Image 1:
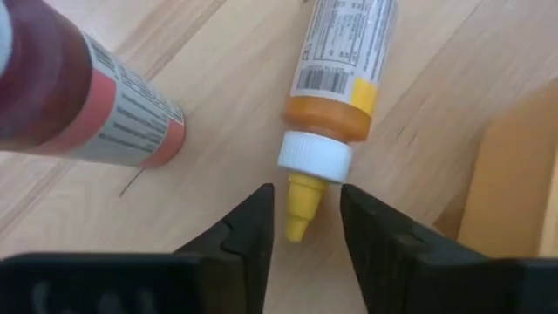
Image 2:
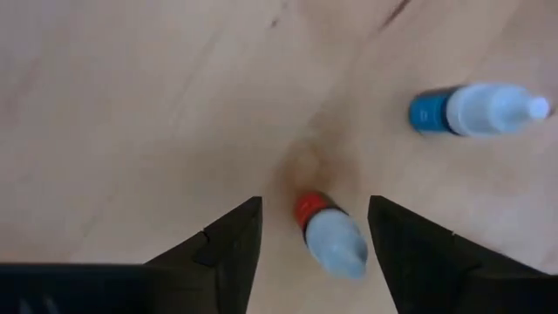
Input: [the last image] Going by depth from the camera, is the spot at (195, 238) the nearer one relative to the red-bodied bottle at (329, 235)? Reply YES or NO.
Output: YES
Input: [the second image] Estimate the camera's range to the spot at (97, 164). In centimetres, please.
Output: 10.7
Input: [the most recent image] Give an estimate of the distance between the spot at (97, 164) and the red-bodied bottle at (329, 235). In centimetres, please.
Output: 9.0
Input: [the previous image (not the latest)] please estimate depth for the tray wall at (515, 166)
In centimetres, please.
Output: 9.5
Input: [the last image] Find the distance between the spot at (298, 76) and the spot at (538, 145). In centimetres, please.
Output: 11.9
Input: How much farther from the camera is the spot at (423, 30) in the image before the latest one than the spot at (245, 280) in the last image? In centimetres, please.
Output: 5.8
